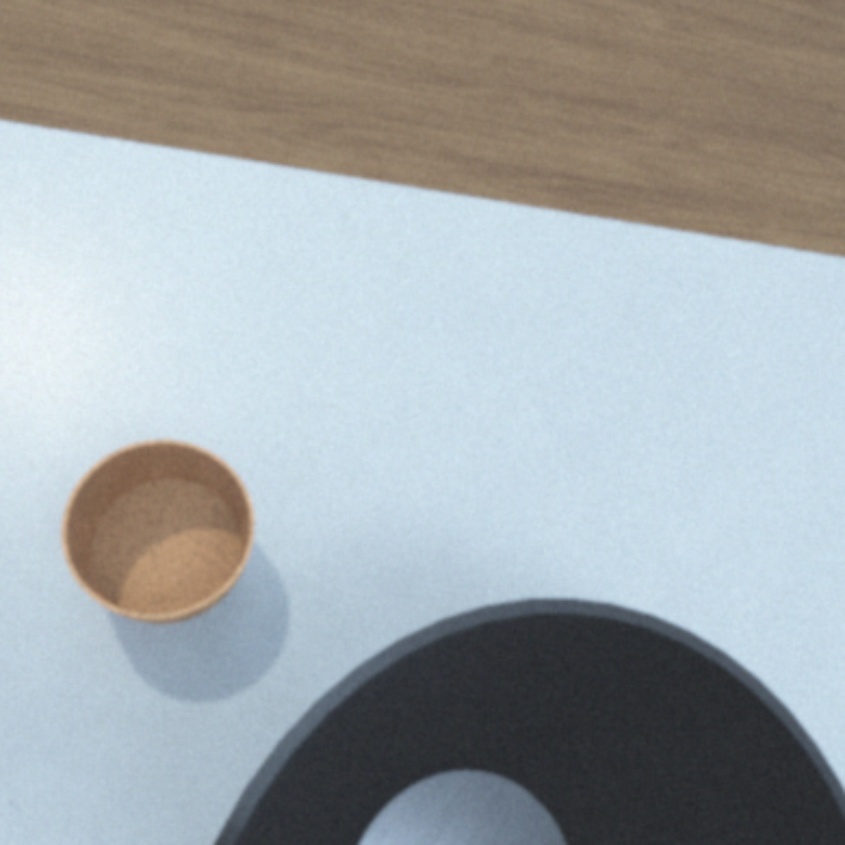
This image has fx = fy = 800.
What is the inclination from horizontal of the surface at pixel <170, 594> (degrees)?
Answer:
0 deg.
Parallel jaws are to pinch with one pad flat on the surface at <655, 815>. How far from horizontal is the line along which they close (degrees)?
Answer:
31 deg.
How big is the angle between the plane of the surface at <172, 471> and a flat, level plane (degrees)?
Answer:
85 deg.
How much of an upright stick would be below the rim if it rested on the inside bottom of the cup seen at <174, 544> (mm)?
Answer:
39 millimetres.
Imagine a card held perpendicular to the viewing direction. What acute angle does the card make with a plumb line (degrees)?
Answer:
67 deg.
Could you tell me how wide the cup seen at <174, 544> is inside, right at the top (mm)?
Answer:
50 millimetres.
